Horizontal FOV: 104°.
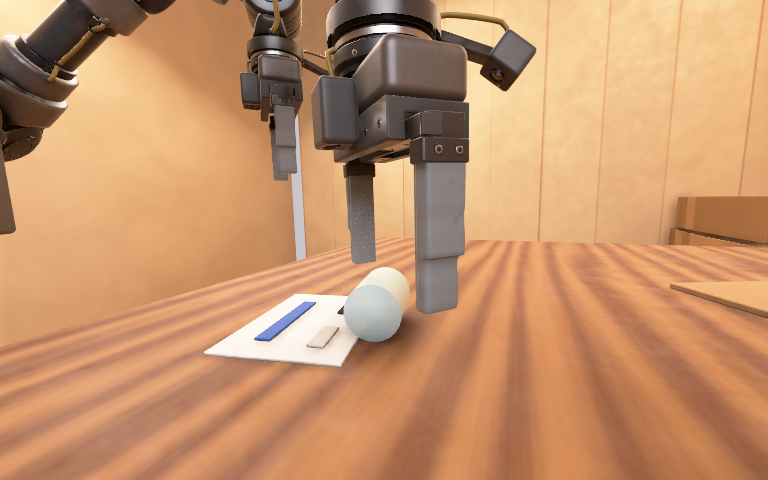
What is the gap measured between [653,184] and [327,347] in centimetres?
211.6

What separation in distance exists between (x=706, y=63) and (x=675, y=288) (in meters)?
1.933

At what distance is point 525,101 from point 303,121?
1.653m

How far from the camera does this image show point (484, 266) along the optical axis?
1.815 ft

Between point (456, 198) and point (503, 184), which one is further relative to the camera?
point (503, 184)

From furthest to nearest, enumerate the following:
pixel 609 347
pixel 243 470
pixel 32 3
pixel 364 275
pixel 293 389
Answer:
pixel 32 3 > pixel 364 275 > pixel 609 347 > pixel 293 389 > pixel 243 470

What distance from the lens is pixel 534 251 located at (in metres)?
0.696

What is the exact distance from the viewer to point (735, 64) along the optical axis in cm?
148.2

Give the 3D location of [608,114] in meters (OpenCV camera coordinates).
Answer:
(1.262, -0.706, 1.698)

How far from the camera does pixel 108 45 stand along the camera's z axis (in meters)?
1.481

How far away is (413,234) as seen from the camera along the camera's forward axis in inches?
87.88

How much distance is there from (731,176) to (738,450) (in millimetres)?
2161

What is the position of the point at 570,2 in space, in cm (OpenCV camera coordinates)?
(105.0, -133.7, 170.1)

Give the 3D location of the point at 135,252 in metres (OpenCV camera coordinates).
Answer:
(-1.327, 0.067, 1.613)

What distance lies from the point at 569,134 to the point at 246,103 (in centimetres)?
194.4

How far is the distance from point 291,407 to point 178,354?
0.134m

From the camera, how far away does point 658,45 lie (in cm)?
158.1

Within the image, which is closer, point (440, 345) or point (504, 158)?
point (440, 345)

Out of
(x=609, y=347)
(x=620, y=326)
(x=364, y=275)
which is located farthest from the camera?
(x=364, y=275)

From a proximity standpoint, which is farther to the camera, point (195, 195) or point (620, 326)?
point (195, 195)

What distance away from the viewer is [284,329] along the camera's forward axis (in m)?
0.289

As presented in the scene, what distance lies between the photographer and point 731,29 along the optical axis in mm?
1472

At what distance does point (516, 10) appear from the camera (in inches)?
71.07
